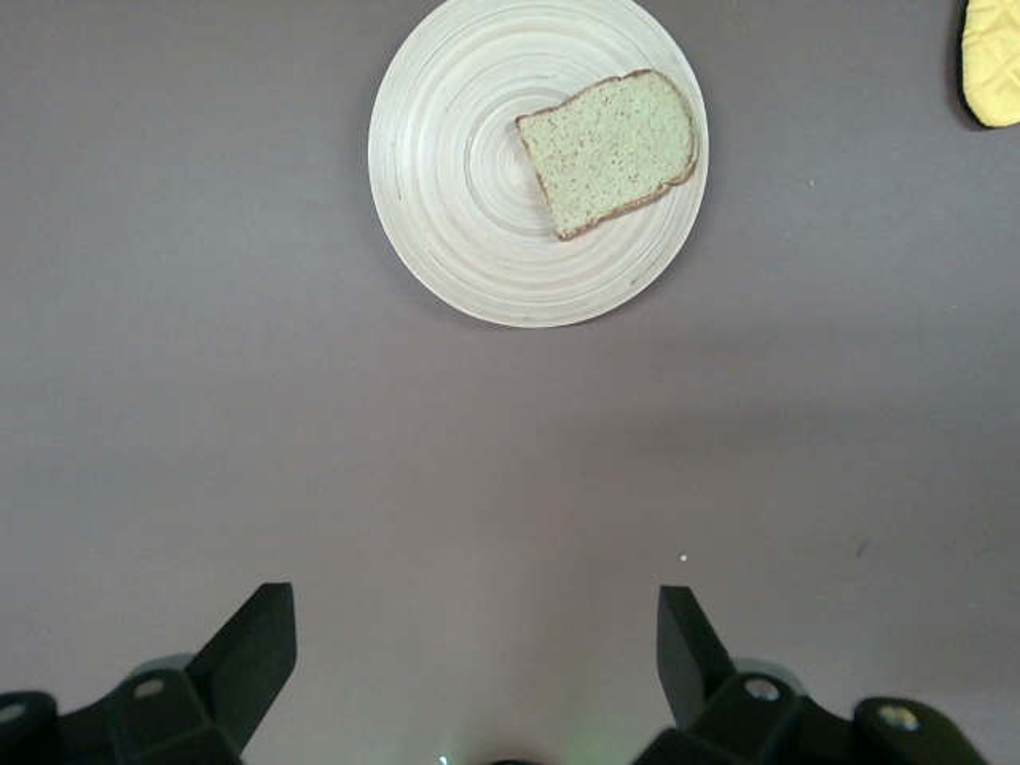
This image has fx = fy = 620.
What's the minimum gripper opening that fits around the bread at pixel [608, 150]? 14 cm
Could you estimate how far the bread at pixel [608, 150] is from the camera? 55 cm
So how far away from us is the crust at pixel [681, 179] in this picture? 54 cm
